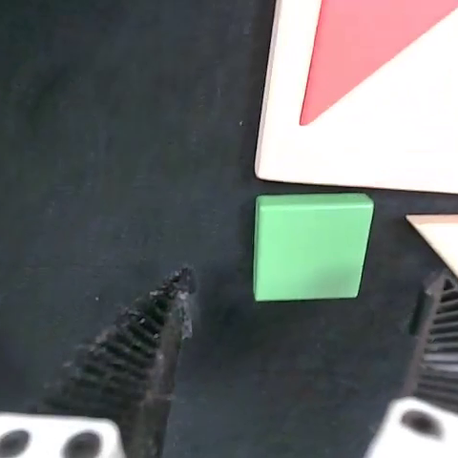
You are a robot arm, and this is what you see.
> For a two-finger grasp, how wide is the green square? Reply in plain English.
Measured across, the green square comes to 38 mm.
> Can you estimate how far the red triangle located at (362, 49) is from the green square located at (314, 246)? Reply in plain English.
Straight-line distance, the green square to the red triangle: 61 mm.
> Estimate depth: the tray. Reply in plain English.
The camera is separated from the tray by 135 mm.
